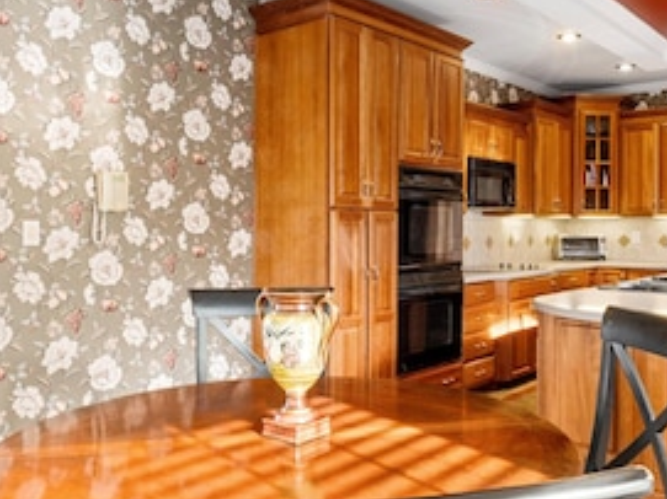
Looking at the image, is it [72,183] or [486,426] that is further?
[72,183]

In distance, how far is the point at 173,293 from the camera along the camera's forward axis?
3628 millimetres

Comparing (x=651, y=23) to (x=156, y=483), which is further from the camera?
(x=651, y=23)

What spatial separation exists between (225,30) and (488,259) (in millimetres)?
3112

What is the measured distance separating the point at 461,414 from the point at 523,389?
374cm

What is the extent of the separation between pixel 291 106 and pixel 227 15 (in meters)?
0.60

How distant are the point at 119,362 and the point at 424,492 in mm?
2508

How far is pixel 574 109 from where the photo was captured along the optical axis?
6293 mm

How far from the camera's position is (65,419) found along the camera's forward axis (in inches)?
67.6

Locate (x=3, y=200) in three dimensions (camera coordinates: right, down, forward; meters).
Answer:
(-1.34, -0.21, 3.04)

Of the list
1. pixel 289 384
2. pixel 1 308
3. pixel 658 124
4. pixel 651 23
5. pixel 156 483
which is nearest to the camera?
pixel 156 483

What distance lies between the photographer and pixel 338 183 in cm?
371

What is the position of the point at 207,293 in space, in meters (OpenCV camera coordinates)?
(-0.41, 0.15, 2.44)

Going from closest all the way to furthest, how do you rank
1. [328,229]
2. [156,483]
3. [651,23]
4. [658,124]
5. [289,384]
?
[156,483], [289,384], [328,229], [651,23], [658,124]

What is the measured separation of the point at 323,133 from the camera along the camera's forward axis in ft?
12.1

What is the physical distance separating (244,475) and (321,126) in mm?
2614

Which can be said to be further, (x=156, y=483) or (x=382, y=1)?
(x=382, y=1)

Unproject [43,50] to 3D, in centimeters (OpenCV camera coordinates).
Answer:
(-124, -86, 314)

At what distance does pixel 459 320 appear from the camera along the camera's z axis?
464cm

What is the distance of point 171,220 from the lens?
362 centimetres

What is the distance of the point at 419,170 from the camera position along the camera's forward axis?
4233 millimetres

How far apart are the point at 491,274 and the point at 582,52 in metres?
1.88

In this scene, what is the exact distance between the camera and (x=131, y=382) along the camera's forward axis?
11.4 feet
